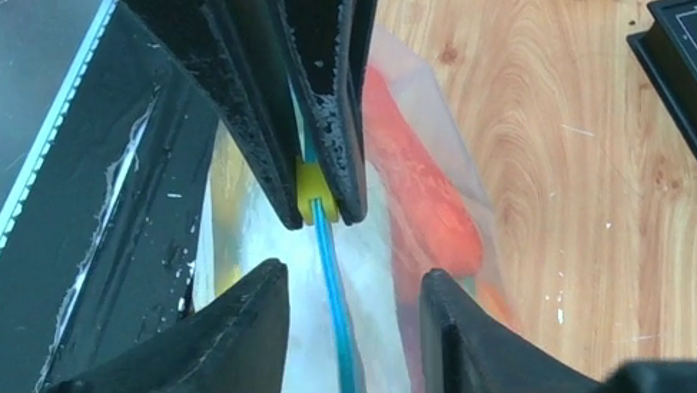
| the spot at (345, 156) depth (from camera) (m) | 0.12 |
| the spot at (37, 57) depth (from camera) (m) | 0.44 |
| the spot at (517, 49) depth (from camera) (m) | 0.44 |
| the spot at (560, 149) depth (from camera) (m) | 0.41 |
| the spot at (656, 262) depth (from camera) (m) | 0.37 |
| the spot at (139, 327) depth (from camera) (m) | 0.36 |
